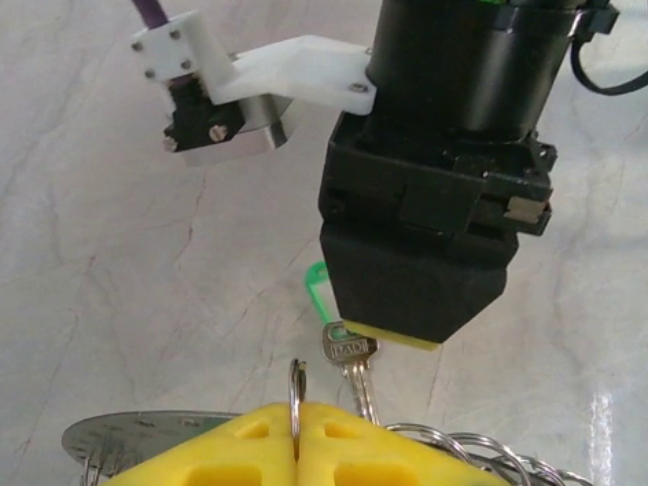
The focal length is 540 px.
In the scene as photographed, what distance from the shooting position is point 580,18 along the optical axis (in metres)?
0.14

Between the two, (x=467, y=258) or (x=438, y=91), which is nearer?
(x=438, y=91)

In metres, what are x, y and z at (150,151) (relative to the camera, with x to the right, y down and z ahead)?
(-0.109, -0.057, 0.330)

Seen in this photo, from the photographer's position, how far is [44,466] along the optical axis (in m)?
0.22

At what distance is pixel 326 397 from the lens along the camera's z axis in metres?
0.24

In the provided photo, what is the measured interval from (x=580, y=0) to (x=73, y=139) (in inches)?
11.98

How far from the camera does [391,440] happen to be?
0.256ft

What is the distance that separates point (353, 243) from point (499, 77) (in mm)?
62

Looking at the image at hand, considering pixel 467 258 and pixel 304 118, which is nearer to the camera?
pixel 467 258

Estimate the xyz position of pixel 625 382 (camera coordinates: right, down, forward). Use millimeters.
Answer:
(130, 60, 241)

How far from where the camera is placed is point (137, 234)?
293 millimetres

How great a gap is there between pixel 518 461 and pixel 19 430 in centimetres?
20.9

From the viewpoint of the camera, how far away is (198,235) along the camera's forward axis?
0.29m

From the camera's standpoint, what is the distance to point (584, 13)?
140 millimetres

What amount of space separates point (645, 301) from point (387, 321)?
0.495 feet

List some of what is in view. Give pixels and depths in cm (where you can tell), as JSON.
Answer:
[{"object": "key", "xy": [346, 353], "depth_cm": 24.7}, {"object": "green tag", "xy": [315, 283], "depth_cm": 27.1}, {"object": "keyring", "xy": [297, 391]}]

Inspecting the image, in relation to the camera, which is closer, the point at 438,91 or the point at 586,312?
the point at 438,91

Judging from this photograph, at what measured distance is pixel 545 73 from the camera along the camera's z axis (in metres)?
0.14
